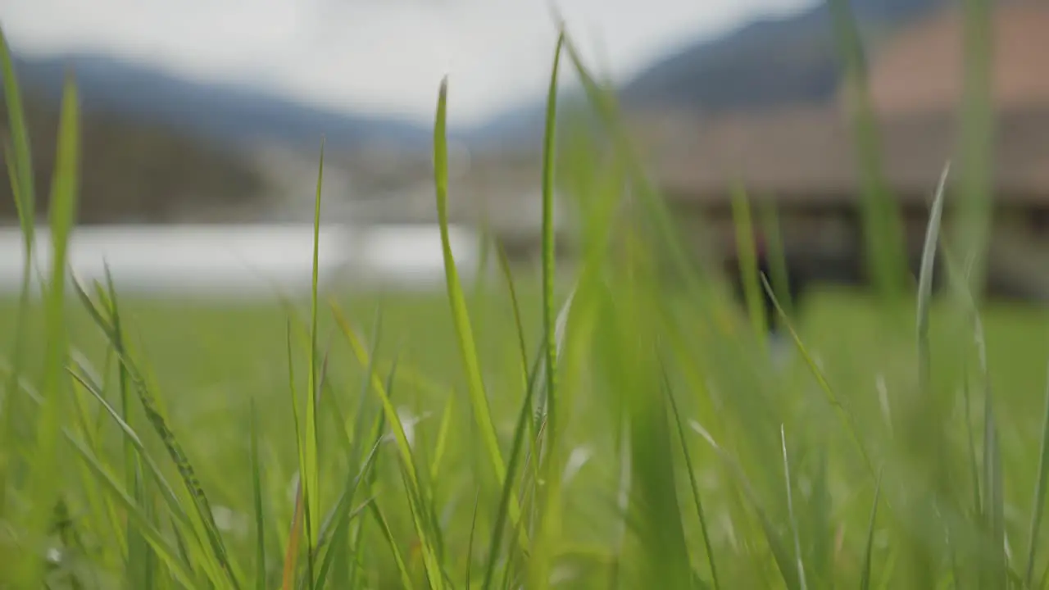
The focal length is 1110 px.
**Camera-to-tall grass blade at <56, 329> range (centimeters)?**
Close to 26.4 cm.

